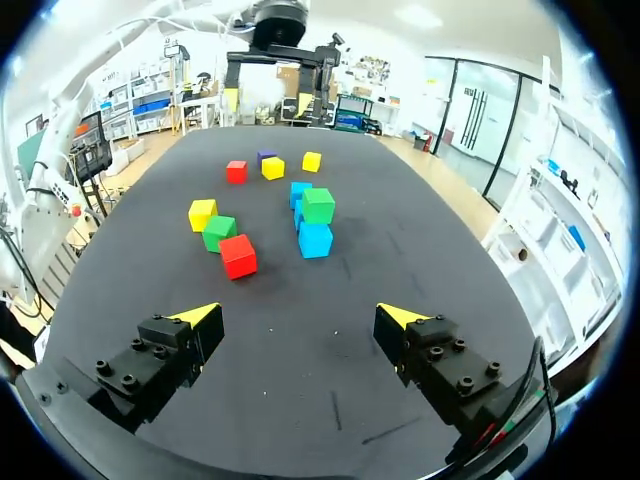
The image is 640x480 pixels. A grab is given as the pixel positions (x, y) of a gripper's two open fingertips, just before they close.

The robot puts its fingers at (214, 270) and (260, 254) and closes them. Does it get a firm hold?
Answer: Yes

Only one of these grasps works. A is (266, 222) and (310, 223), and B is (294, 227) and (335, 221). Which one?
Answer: B

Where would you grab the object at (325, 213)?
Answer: [[290, 224], [338, 222]]

